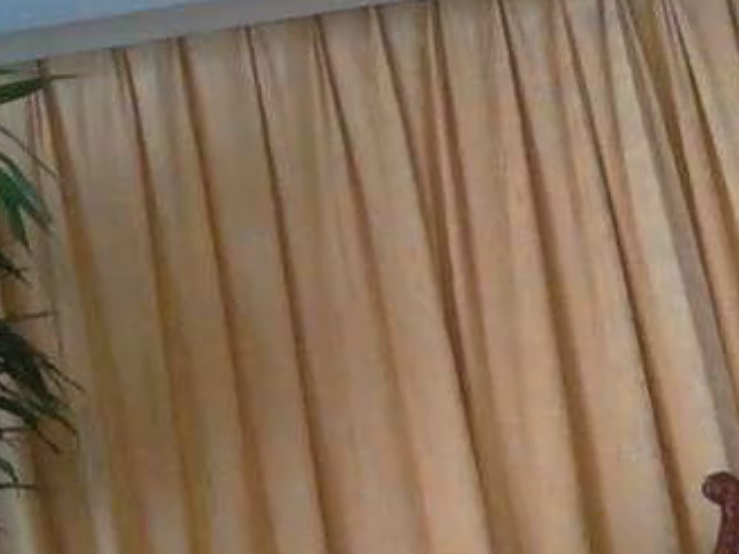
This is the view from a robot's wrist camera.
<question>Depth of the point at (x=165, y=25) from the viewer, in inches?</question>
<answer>97.9 inches.</answer>
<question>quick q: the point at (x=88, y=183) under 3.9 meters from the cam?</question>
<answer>Yes.</answer>
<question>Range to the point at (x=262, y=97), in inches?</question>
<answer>98.5 inches.</answer>
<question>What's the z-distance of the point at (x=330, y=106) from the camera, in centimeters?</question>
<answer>248.2 centimeters.</answer>
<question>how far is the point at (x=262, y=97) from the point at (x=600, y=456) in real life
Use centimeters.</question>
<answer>130.3 centimeters.</answer>
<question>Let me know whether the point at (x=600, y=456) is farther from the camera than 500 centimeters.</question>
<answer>No.</answer>
